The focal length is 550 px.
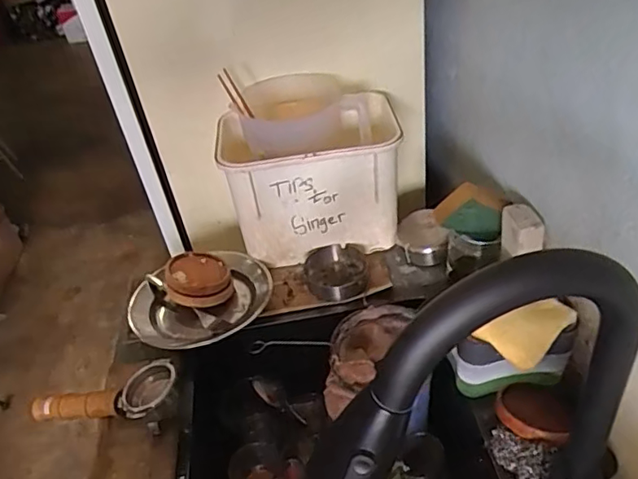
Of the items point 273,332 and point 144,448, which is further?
point 273,332

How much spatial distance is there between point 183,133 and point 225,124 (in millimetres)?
109

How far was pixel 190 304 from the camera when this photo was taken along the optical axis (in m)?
0.832

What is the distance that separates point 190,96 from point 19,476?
5.109 feet

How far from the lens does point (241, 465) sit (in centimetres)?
82.0

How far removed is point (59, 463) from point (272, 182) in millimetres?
1522

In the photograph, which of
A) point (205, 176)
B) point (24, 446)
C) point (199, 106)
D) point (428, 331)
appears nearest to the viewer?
point (428, 331)

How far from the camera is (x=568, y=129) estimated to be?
0.573 meters

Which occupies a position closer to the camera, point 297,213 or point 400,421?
point 400,421

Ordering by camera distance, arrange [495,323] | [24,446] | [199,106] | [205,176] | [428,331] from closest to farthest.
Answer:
[428,331]
[495,323]
[199,106]
[205,176]
[24,446]

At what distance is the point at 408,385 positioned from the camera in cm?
31.7

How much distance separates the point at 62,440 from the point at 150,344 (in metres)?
1.356

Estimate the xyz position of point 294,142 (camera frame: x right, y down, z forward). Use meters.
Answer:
(-0.039, -0.153, 0.874)

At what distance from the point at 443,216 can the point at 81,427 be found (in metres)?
1.632

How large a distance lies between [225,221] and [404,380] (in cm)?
82.5

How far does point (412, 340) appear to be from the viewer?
1.008 feet

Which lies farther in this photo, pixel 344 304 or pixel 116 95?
pixel 116 95

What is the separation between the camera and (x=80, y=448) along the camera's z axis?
1.849 m

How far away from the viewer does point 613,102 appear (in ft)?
1.620

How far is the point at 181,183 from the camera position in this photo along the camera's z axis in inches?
42.46

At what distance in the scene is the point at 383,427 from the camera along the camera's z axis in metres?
0.328

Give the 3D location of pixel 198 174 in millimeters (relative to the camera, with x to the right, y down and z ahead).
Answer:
(-226, -122, 1046)

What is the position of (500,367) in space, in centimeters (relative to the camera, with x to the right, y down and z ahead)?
(21.3, 15.1, 64.2)
